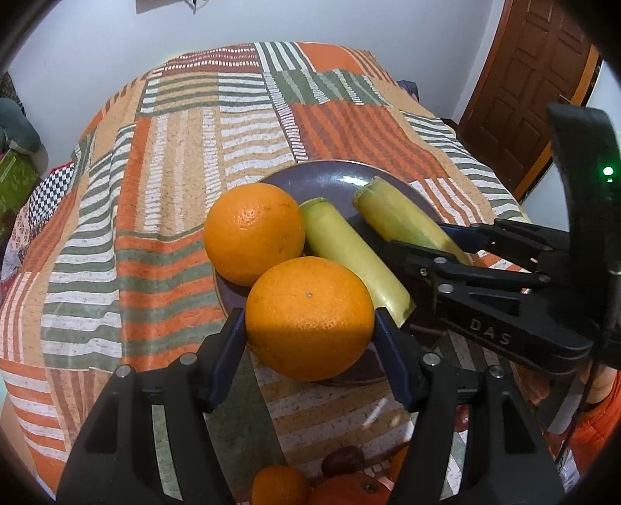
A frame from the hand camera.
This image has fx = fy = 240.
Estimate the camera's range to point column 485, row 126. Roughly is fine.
139 cm
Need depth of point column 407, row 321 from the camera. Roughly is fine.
16 cm
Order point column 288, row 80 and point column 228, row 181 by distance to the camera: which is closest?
point column 228, row 181
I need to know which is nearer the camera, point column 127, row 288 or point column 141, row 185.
point column 127, row 288
